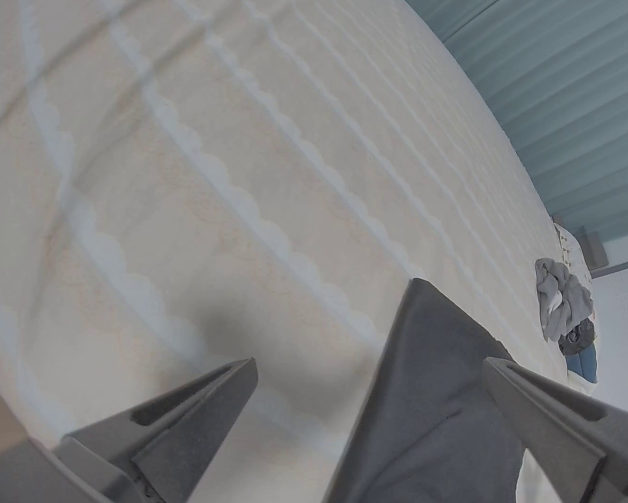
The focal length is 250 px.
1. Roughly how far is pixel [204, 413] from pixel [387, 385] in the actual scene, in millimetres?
I get 124 mm.
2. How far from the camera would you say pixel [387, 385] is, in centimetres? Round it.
15 cm.
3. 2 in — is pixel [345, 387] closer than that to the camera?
Nope.
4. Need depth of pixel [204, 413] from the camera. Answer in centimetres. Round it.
Roughly 6 cm from the viewpoint.
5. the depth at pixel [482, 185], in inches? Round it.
I'd say 15 in.
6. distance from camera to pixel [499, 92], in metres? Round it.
0.96 m or so.
